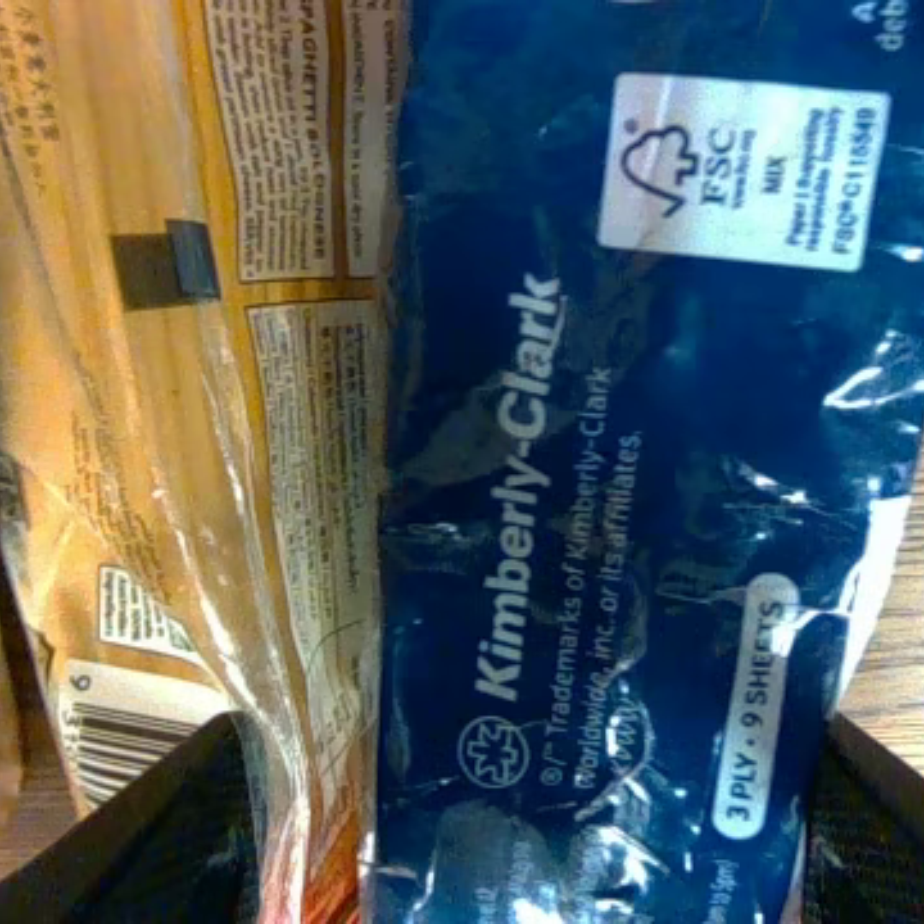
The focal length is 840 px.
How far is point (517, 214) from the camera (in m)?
0.076
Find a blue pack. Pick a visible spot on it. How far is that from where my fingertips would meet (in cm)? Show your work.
Where the fingertips would meet: pixel (548, 758), depth ≈ 9.5 cm
Blue pack: pixel (691, 162), depth ≈ 7.3 cm
Forward = object depth − fingertip depth = 7.3 − 9.5 = -2.2 cm
Right of the fingertips ≈ 1.3 cm
Down from the fingertips ≈ -6.0 cm
Total distance = √(forward² + right² + down²) = √((-2.2)² + 1.3² + (-6.0)²) = 6.5 cm
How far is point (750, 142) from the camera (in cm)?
7.2
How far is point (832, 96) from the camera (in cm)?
7.1
